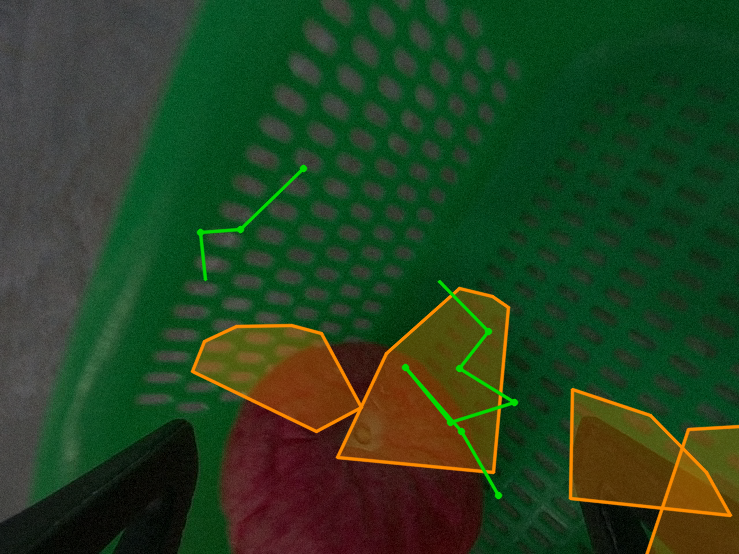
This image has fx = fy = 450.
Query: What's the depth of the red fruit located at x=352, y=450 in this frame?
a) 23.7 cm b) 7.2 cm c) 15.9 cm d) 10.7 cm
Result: d
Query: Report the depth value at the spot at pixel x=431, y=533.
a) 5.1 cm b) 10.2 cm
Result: b
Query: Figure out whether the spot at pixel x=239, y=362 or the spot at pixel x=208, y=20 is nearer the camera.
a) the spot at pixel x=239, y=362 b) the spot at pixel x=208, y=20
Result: b
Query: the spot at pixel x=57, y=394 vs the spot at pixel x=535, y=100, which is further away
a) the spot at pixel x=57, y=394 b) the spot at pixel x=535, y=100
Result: b
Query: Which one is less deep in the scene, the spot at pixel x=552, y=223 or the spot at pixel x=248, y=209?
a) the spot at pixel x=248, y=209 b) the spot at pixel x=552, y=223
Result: a
